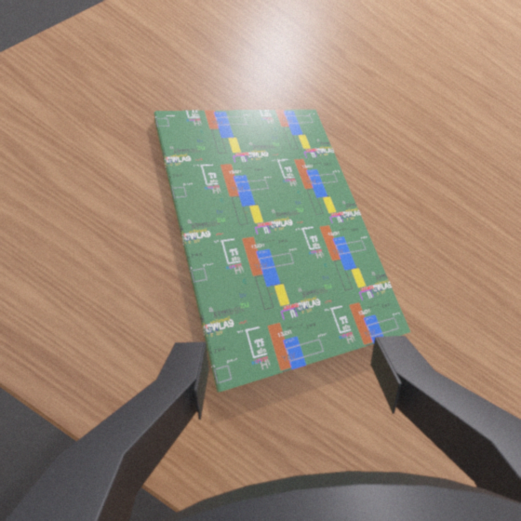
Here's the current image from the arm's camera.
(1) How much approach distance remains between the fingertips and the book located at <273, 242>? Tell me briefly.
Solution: 14.3 cm forward.
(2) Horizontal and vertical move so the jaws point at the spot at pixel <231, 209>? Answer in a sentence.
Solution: 2.8 cm left and 0.0 cm up should do it.
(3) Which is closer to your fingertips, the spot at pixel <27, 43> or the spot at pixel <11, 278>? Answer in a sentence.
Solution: The closer one is the spot at pixel <11, 278>.
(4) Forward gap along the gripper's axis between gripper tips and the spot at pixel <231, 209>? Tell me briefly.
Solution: 15.6 cm in the pointing direction.
